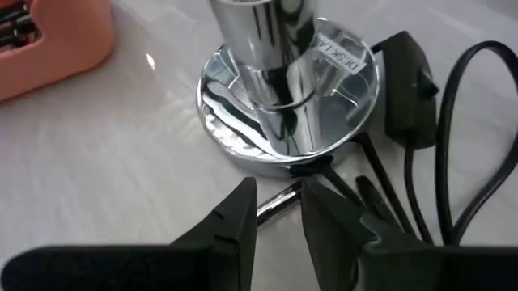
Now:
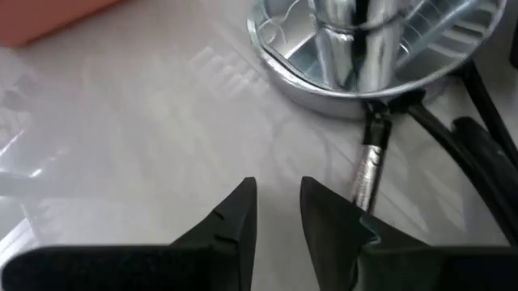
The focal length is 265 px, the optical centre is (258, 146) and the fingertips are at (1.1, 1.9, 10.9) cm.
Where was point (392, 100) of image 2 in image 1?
[310, 162]
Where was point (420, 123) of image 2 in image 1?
[330, 180]
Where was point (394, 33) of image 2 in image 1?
[310, 108]
